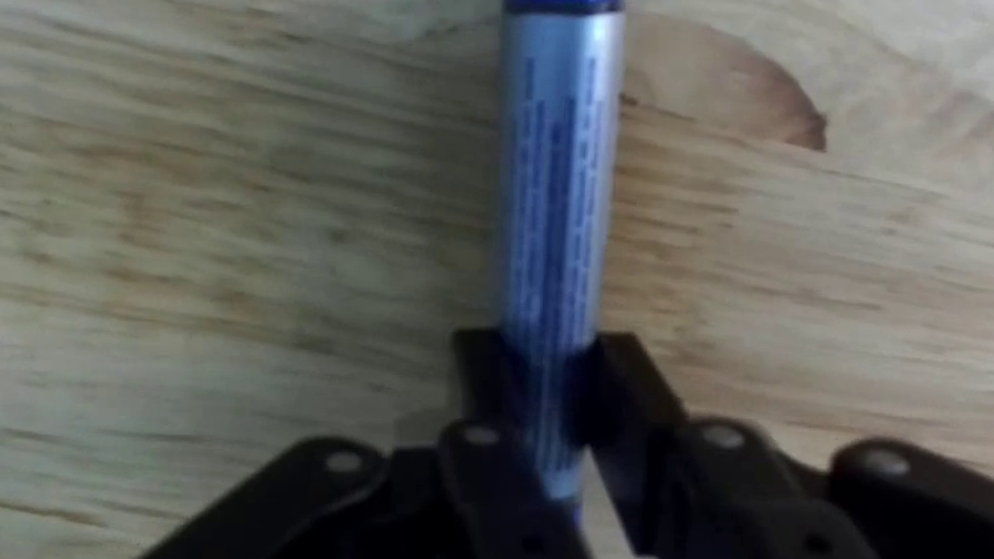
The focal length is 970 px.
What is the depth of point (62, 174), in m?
0.167
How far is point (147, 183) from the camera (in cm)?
16.8
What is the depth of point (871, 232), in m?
0.176
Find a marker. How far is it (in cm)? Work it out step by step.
Location: (563, 13)
Endpoints: (501, 232), (607, 234)
Span in pixels = √((607 − 501)² + (234 − 232)²) = 106 px
True span ≈ 1.7 cm
Depth = focal length × true span ÷ span in pixels = 970 × 1.7 ÷ 106 = 15.6 cm
